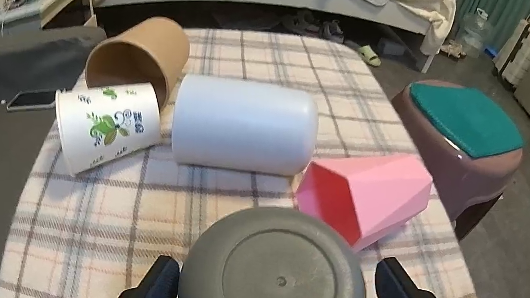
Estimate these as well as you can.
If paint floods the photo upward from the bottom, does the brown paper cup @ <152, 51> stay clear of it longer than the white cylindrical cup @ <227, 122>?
yes
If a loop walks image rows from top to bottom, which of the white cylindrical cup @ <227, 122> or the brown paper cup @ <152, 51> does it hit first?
the brown paper cup
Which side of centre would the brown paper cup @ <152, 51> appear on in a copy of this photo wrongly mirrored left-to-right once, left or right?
right
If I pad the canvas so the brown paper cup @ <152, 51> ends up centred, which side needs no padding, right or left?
right
